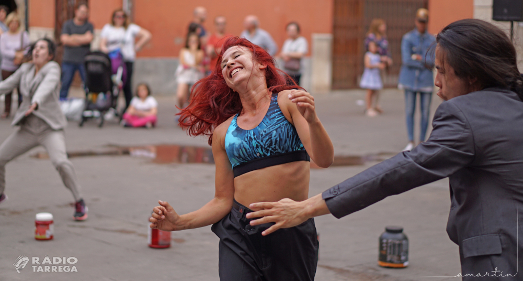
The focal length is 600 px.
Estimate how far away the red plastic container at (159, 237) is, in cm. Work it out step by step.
Edge pixels: (148, 237), (171, 237)
Real size ≈ 19.0 cm
Size in the image = 171 − 148 = 23 px
Depth = focal length × real size / size in the image = 600 × 19.0 / 23 = 495.7 cm
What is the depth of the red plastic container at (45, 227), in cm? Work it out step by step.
Edge pixels: (44, 212), (44, 240)
Real size ≈ 23.2 cm
Size in the image = 240 − 212 = 28 px
Depth = focal length × real size / size in the image = 600 × 23.2 / 28 = 497.1 cm
